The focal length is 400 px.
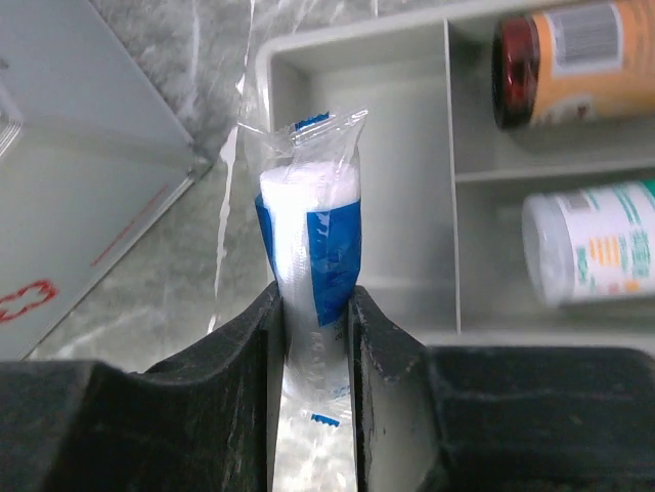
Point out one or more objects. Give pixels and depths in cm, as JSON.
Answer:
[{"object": "orange label", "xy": [574, 56], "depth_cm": 14.4}, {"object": "white-and-blue bandage roll", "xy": [307, 236], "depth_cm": 11.3}, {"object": "grey divided tray", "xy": [409, 132], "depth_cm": 20.4}]

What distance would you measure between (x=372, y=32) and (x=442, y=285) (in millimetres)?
124

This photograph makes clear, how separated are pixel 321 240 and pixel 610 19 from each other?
0.130m

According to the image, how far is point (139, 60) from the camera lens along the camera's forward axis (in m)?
0.249

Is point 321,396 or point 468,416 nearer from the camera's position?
point 468,416

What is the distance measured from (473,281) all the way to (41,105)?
0.647ft

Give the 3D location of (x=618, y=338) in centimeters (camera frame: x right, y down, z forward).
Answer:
(12.9, 4.3, 18.1)

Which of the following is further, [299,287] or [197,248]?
[197,248]

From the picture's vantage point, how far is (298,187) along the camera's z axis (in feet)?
0.365

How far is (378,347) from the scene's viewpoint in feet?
0.280

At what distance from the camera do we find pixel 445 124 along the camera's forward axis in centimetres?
19.8

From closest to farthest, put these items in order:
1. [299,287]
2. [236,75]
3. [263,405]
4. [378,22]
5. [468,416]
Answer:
[468,416], [263,405], [299,287], [378,22], [236,75]

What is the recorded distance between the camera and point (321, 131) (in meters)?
0.124

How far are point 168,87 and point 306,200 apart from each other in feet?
0.602

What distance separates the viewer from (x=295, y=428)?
23.4cm

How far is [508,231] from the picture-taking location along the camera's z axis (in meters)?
0.195

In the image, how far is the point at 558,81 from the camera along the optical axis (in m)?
0.147

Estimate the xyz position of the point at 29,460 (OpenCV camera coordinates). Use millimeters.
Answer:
(-23, 16, 30)
